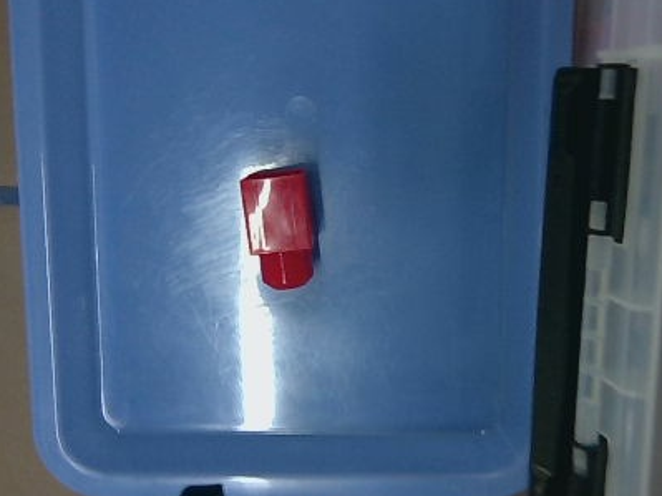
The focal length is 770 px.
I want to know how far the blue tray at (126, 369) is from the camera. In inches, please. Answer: 16.5
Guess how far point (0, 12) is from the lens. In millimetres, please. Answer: 388
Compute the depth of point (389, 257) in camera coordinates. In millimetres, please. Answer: 402
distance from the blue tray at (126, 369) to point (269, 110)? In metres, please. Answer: 0.156
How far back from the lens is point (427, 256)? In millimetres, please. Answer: 400
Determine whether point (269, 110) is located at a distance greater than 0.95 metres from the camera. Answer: no
